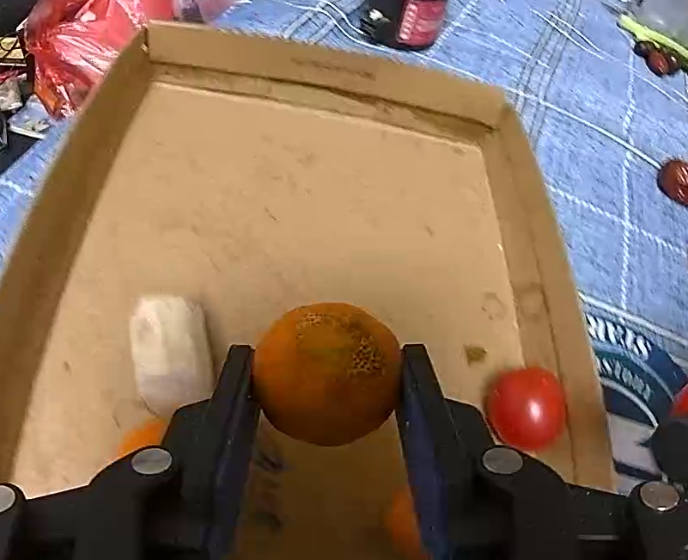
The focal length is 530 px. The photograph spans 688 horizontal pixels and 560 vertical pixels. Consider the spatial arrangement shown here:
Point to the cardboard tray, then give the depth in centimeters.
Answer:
(301, 193), 24.0 centimeters

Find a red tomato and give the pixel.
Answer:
(526, 406)

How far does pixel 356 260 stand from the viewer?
22.6cm

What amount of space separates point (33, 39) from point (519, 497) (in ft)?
2.474

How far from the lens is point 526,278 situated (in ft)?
0.763

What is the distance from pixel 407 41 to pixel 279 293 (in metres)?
0.223

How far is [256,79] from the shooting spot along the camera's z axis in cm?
26.1

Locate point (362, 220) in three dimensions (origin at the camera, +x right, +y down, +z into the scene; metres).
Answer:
(0.008, -0.027, 0.240)

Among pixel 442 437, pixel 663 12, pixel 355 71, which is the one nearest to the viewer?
pixel 442 437

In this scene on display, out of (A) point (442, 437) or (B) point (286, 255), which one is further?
(B) point (286, 255)

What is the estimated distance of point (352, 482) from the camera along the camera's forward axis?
0.567 ft

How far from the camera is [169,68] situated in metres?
0.254

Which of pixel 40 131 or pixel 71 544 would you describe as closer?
pixel 71 544

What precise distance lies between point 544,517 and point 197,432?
6.0cm

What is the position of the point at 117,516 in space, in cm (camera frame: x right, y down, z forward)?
(-3.2, 3.5, 6.6)

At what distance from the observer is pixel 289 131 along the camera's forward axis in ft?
0.860

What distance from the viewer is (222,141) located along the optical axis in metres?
0.247

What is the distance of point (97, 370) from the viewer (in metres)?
0.172

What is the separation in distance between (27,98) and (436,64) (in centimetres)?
63.9
